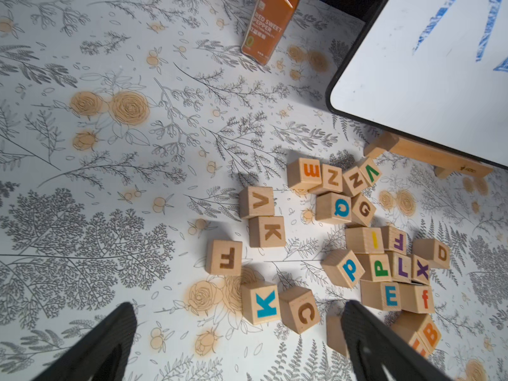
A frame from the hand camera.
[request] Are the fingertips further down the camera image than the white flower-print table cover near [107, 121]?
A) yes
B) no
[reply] A)
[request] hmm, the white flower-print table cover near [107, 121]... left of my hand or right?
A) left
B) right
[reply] A)
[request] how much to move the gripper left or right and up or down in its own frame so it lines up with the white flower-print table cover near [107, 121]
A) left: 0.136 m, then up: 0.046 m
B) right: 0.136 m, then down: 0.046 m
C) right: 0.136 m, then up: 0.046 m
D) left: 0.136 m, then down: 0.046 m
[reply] A)
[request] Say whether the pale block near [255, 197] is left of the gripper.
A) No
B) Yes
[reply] A)
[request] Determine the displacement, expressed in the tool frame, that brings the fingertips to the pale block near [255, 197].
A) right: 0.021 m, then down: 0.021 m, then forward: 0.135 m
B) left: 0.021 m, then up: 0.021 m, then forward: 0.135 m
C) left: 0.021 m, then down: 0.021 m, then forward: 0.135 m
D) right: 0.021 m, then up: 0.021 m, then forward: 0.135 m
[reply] A)
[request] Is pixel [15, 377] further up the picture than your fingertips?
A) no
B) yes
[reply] A)
